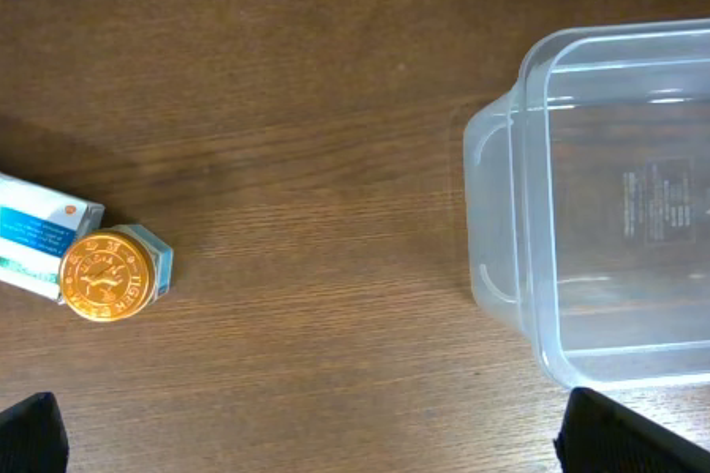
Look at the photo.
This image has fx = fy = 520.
1. How far away does the container at column 644, row 149 sit from the point where this was shot?
28.6 centimetres
2. How far to the side of the end effector does the container at column 644, row 149 lie?
right by 18.3 centimetres
